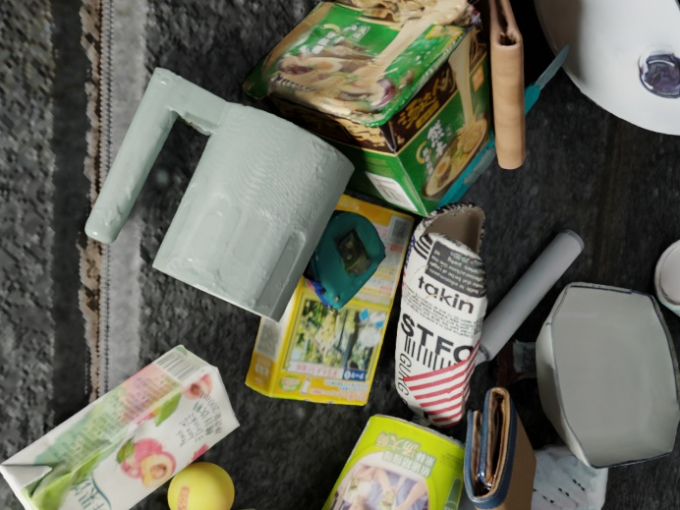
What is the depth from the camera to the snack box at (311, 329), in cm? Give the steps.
Opposite edges: (357, 198), (305, 401)
Real size parallel to the image plane ≈ 14.2 cm
Apparent size = √((357 - 305)² + (401 - 198)²) = 210 px
Focal length ≈ 900 px
Distance from the camera = focal length · real size / apparent size = 900 · 14.2 / 210 = 60.9 cm
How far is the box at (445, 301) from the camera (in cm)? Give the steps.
Opposite edges: (454, 204), (431, 424)
Real size parallel to the image plane ≈ 15.9 cm
Apparent size = √((454 - 431)² + (424 - 204)²) = 221 px
Distance from the camera = focal length · real size / apparent size = 900 · 15.9 / 221 = 64.8 cm
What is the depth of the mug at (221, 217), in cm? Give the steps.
Opposite edges: (119, 149), (319, 241)
Real size parallel to the image plane ≈ 12.6 cm
Apparent size = √((319 - 119)² + (241 - 149)²) = 220 px
Distance from the camera = focal length · real size / apparent size = 900 · 12.6 / 220 = 51.5 cm
